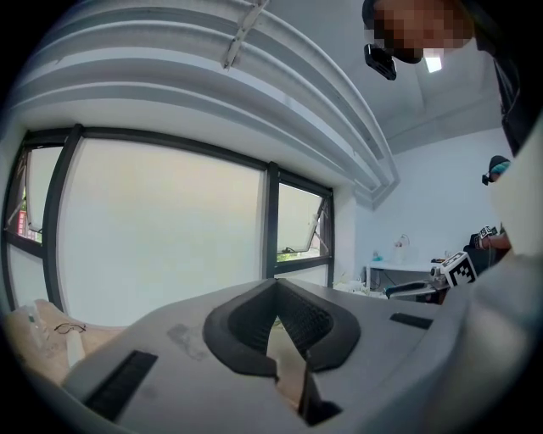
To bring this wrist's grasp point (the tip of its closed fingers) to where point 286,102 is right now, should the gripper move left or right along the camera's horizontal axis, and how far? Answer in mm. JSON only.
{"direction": "right", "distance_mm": 78}

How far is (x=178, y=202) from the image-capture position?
70.2 centimetres

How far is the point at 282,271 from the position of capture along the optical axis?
995 mm

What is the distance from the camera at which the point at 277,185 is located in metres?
1.06

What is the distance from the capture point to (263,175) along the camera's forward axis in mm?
1084

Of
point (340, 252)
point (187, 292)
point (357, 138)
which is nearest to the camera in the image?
point (187, 292)

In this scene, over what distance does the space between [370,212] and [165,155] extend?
261.4cm

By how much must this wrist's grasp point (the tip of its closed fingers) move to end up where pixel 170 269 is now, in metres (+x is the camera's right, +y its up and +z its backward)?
(-0.637, -0.275, -0.516)

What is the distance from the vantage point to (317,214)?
1.61m

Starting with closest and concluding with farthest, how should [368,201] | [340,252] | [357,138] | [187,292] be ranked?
1. [187,292]
2. [357,138]
3. [340,252]
4. [368,201]

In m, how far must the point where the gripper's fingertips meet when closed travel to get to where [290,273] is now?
1.09

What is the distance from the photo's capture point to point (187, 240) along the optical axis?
71.2 centimetres

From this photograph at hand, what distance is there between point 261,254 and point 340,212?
3.448 ft

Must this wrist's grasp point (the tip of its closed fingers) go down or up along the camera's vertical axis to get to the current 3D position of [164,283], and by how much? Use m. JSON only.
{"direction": "down", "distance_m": 0.358}

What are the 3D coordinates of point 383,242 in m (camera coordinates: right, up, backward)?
(1.870, -0.448, -1.751)

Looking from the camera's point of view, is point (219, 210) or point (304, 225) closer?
point (219, 210)

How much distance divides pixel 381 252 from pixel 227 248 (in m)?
2.36

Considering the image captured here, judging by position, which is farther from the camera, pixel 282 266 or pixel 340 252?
pixel 340 252

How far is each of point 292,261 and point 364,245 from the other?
1.11 meters

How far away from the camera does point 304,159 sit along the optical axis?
0.98m

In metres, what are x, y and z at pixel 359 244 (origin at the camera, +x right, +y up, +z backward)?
(1.021, -0.335, -1.339)

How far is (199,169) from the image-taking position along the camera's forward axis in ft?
2.60

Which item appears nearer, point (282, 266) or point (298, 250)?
point (282, 266)

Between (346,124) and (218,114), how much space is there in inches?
35.00

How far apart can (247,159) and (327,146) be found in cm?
76.0

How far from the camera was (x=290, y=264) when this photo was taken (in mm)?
1052

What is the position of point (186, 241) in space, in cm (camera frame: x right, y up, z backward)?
(-54.5, -15.6, -70.8)
